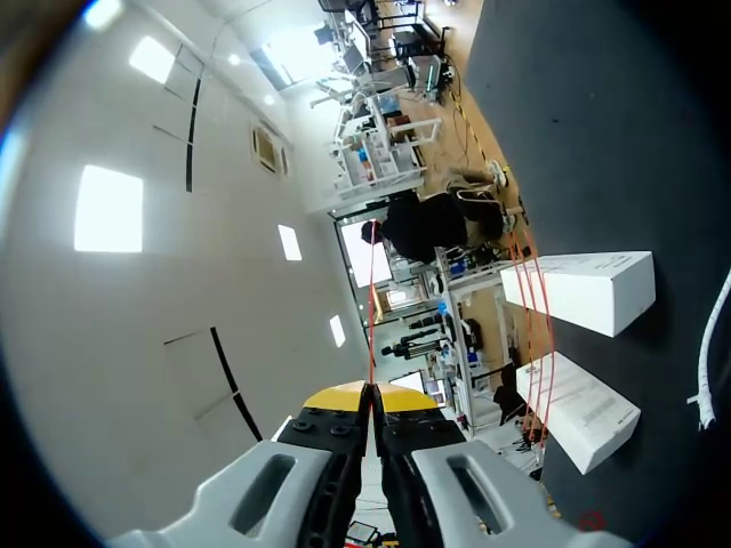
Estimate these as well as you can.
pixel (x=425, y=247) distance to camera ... 1.60 metres
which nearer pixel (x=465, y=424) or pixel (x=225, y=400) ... Pixel (x=225, y=400)
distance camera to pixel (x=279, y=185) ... 3.72 metres
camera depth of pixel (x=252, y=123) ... 2.99 metres
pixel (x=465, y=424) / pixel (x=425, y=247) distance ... 1.81 metres
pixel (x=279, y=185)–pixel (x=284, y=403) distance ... 3.38 metres
